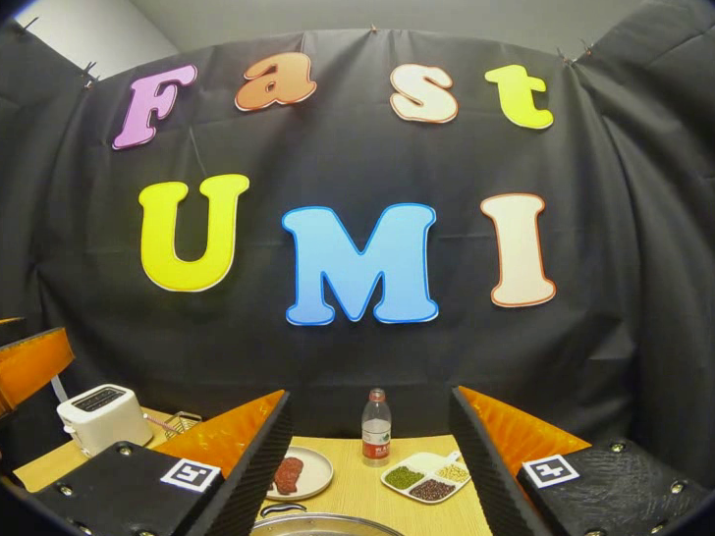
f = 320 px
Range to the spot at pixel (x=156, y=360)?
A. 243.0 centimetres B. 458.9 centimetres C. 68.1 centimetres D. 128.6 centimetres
C.
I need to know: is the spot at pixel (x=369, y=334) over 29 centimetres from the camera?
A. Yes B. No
A.
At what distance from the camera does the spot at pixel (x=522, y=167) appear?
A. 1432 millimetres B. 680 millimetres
B.
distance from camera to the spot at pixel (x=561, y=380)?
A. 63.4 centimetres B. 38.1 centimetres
A.
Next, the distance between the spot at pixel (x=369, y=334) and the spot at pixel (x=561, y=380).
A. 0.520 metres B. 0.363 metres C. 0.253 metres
A.
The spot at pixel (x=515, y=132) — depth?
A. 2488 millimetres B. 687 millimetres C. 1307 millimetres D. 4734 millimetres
B.
